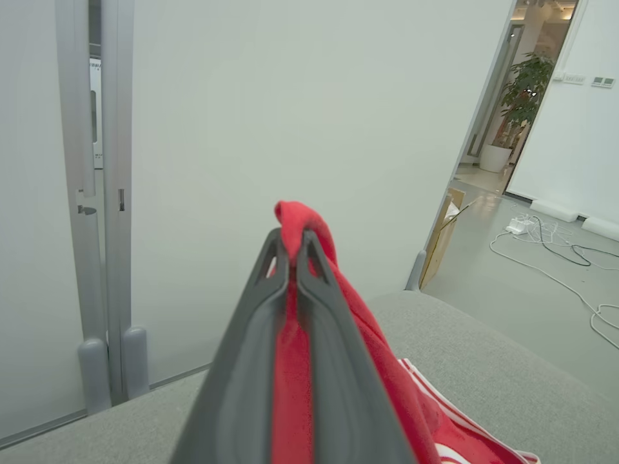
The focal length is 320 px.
Camera-to-pixel (77, 210) range?
40.1 centimetres
Please compute the straight-line distance between pixel (32, 167) and pixel (613, 243).
365.5 centimetres
Does pixel (443, 145) appear deeper in the image than pixel (556, 204)?
nope
